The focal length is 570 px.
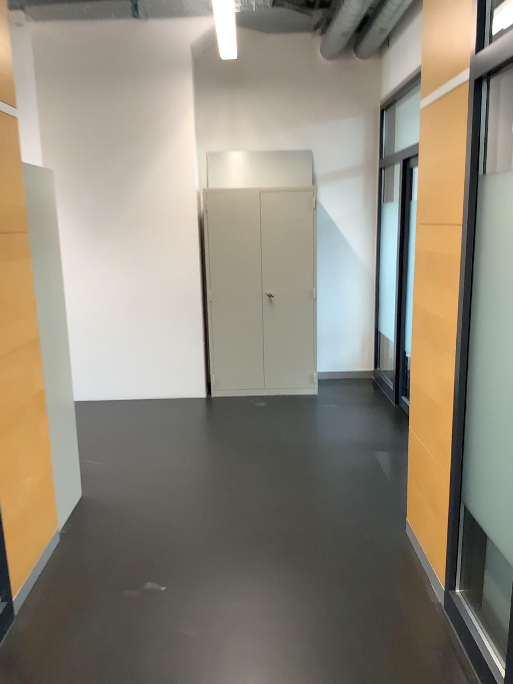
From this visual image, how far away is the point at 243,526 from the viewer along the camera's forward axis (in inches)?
119

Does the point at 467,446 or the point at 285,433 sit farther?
the point at 285,433

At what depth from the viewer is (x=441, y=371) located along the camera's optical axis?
2424mm

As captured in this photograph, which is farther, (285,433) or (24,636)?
(285,433)

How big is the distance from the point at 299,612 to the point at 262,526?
691mm

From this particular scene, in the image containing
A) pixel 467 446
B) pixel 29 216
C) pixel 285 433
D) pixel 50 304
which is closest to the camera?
pixel 467 446

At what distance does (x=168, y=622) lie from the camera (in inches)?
91.5

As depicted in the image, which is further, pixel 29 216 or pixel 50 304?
pixel 50 304

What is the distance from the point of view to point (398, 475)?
3566 millimetres

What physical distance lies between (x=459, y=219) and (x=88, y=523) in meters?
2.40

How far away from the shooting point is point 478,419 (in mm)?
2104

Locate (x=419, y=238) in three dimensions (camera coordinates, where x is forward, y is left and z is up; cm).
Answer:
(259, -75, 44)

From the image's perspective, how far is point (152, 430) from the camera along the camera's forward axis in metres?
4.48

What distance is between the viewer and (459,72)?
2180 millimetres

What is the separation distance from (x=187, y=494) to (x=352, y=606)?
51.7 inches

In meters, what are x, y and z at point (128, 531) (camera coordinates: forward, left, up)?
(2.99, 0.67, -1.04)

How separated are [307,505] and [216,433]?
1325 millimetres

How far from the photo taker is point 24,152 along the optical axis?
2.56 m

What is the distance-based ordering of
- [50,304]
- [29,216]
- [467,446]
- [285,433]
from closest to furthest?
[467,446], [29,216], [50,304], [285,433]

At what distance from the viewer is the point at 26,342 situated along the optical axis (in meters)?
2.51

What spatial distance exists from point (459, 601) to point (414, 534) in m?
0.37

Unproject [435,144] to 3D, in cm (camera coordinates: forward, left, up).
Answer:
(235, -74, 78)

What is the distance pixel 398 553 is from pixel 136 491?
1574 millimetres
